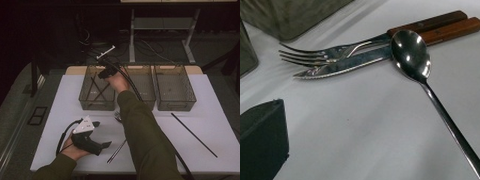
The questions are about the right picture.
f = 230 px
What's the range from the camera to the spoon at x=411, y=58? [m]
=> around 0.201 m
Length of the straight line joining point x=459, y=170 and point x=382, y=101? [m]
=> around 0.074 m
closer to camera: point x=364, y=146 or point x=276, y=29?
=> point x=364, y=146
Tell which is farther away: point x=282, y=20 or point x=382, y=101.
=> point x=282, y=20
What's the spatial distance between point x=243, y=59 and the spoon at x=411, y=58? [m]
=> around 0.138 m
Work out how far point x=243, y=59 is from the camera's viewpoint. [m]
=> around 0.193 m
